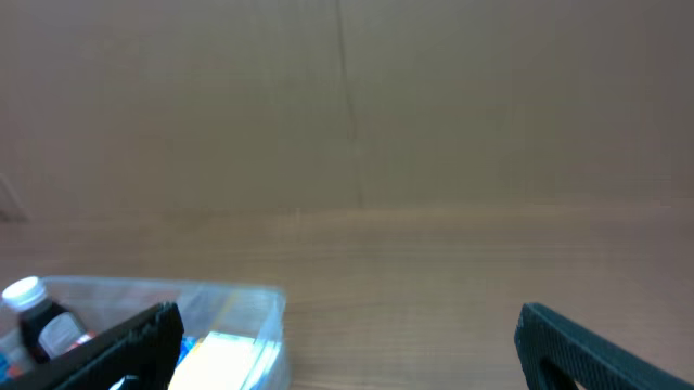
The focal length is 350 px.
Input: how far is the white cap in front of gripper along the direction its pointing
Give it in cm.
Output: About 21.1 cm
Input: how far sideways is the white cap from the tool tip
Give it in cm.
Output: 33.1 cm left
